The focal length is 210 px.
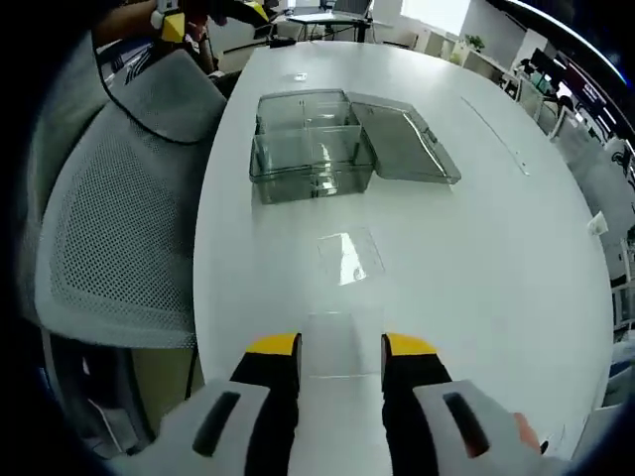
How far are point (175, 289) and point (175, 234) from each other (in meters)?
0.066

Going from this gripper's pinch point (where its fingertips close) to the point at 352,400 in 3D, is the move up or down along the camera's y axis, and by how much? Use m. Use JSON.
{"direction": "down", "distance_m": 0.079}

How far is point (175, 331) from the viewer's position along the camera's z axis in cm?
13.7

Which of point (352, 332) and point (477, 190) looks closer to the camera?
point (352, 332)

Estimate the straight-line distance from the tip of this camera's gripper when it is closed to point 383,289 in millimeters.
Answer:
63

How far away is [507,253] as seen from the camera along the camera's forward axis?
204mm

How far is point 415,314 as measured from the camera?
0.171 m

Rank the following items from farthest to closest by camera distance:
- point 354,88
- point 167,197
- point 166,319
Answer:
1. point 354,88
2. point 167,197
3. point 166,319

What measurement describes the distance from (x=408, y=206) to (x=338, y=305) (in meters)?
0.130

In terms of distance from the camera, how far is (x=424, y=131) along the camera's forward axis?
254 millimetres

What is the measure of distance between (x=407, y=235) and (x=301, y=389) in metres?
0.176

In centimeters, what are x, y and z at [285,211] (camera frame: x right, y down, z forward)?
(-4.9, -2.9, 20.6)

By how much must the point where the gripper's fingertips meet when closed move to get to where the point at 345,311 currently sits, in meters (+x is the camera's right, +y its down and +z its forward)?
(-0.001, 0.005, 0.043)

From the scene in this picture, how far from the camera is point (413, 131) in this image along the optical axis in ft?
0.836

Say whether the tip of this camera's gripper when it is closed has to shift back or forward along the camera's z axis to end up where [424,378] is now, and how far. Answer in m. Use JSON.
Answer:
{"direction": "back", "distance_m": 0.068}

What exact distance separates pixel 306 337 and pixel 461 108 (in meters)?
0.550

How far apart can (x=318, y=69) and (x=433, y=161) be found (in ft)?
1.197

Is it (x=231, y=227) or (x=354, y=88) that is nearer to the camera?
(x=231, y=227)

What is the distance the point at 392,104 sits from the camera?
0.268m

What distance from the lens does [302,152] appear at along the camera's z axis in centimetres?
21.4

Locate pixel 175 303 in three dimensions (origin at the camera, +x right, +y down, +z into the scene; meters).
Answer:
(-0.155, 0.062, 0.154)

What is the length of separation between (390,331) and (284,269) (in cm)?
10.9

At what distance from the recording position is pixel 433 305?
175mm

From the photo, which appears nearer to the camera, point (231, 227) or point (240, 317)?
point (240, 317)

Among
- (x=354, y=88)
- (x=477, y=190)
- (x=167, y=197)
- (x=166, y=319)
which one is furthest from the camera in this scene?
(x=354, y=88)

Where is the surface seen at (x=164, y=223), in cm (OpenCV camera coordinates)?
(-19.5, -2.0, 18.2)

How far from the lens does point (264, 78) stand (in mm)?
343
